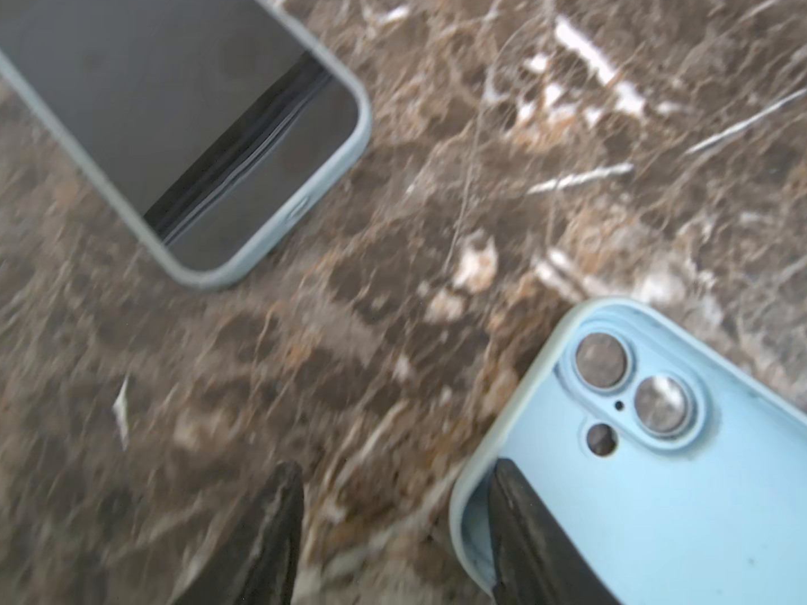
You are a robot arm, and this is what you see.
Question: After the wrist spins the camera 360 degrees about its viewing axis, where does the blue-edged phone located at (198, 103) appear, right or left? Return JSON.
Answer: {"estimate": "left"}

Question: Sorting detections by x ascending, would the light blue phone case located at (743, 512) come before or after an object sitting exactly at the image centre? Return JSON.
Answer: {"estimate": "after"}

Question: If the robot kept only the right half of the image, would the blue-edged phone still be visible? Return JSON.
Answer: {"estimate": "no"}

